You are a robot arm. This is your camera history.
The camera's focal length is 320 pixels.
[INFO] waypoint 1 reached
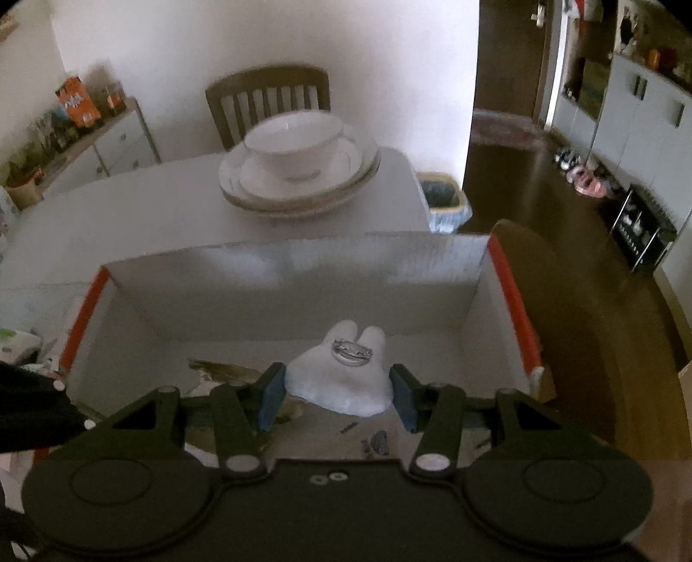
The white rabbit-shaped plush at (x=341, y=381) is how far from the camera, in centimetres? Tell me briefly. 12.1cm from the camera.
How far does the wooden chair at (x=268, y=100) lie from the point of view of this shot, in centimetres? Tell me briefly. Close to 84.1cm.
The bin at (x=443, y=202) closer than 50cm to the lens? nope
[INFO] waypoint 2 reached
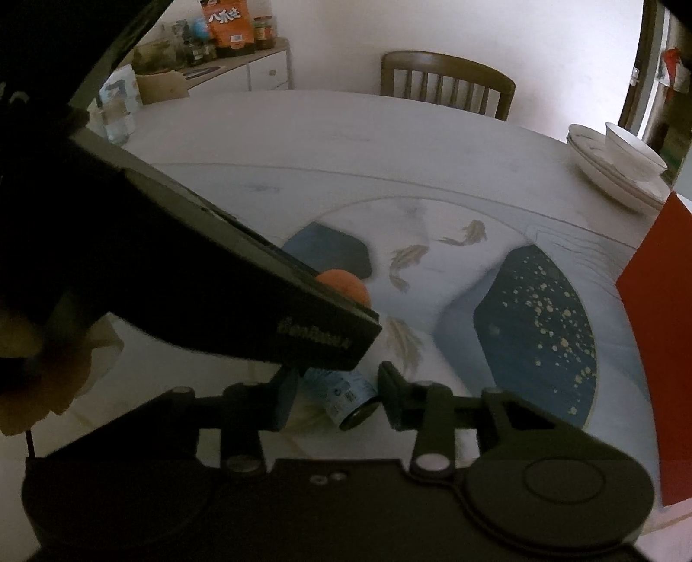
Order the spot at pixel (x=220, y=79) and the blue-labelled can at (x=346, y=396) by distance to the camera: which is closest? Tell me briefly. Should be the blue-labelled can at (x=346, y=396).
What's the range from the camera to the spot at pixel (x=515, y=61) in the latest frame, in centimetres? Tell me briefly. Estimated at 67.7cm.
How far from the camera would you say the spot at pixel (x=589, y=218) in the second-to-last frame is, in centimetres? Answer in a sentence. The camera is 137.2cm from the spot at pixel (x=589, y=218) in the second-to-last frame.
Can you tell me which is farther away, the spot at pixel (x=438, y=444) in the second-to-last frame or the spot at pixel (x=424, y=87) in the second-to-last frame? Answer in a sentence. The spot at pixel (x=424, y=87) in the second-to-last frame sits farther back.
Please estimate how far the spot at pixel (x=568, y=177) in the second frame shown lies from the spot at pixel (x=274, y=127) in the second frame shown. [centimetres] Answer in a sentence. It comes to 40.8cm.
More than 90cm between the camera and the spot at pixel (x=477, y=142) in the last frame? nope
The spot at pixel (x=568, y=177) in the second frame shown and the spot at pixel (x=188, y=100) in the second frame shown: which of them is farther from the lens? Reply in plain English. The spot at pixel (x=188, y=100) in the second frame shown, by depth.
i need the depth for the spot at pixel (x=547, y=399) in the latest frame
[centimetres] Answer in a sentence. It's 15.6cm away.
